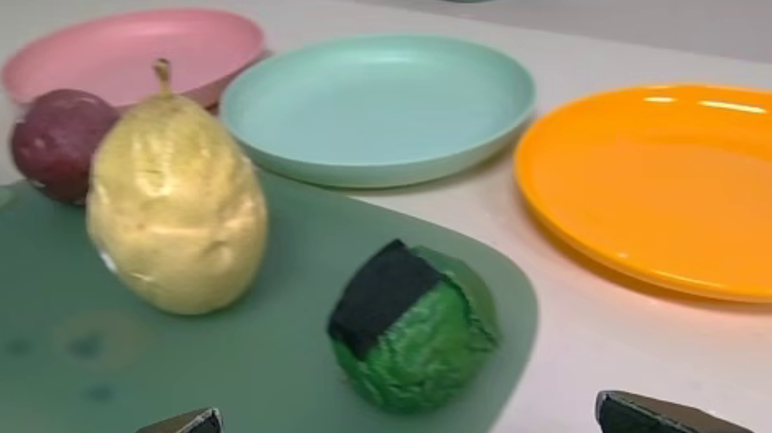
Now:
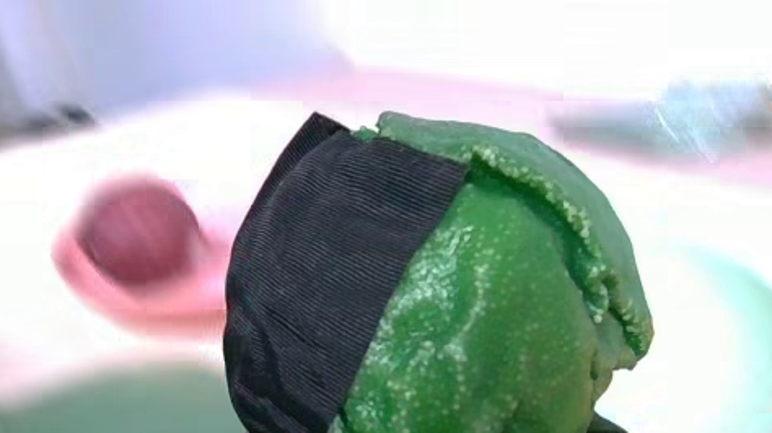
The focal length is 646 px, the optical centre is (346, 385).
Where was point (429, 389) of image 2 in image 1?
moved
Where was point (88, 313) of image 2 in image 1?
hidden
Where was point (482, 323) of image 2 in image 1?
moved
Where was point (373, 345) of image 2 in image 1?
moved
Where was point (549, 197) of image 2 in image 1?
moved
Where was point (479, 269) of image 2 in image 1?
moved
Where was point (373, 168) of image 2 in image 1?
moved
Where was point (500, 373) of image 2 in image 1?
moved
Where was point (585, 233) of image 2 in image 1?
moved
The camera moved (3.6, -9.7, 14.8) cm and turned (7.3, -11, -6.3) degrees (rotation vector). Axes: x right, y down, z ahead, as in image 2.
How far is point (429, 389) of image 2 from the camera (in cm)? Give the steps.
Same point in image 1: it moved, so can't triangulate
Estimated depth ≈ 6.2 cm
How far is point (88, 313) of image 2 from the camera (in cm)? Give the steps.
Same point in image 1: hidden, so can't triangulate
Estimated depth ≈ 34.3 cm
